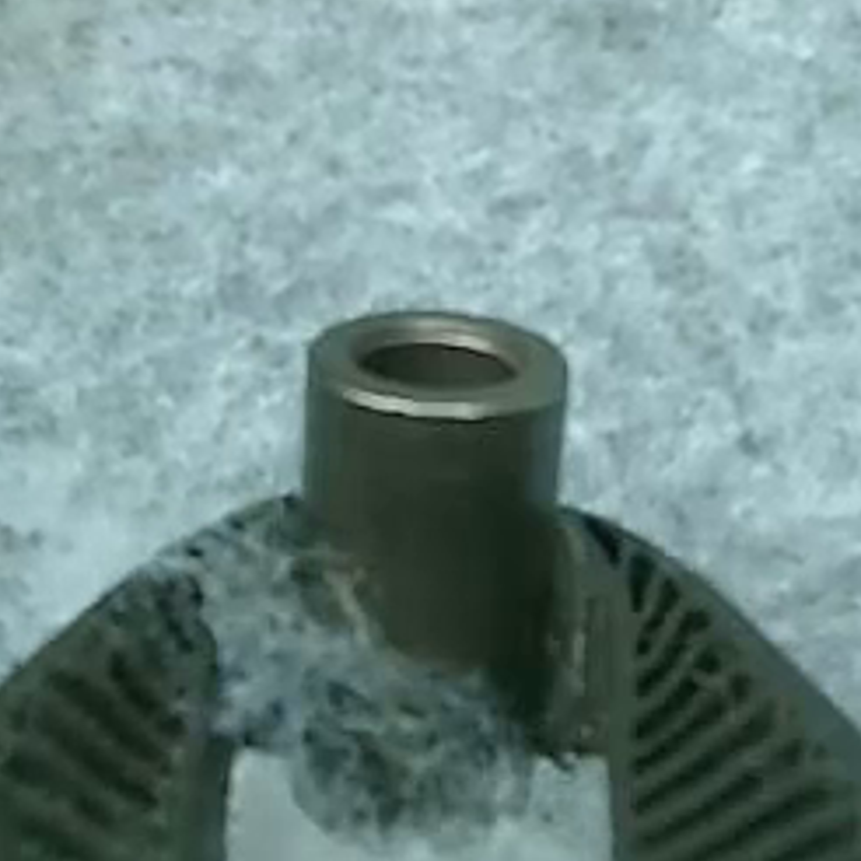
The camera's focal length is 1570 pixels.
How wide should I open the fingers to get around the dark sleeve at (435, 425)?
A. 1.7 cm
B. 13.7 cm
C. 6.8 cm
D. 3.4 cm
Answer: A
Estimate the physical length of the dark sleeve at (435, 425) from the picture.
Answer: 2.5 cm
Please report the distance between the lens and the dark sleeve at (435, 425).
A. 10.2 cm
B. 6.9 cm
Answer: A
